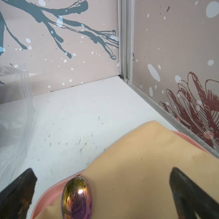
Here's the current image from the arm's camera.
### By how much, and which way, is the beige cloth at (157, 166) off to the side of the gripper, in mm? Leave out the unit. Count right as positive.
84

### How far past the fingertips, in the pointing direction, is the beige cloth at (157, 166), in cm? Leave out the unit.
7.6

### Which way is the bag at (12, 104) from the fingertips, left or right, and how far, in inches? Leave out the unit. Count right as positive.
-10.9

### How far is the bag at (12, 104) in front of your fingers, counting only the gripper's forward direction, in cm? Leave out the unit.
29.7

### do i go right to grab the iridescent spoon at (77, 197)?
no

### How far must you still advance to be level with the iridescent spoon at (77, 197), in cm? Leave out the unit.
3.8

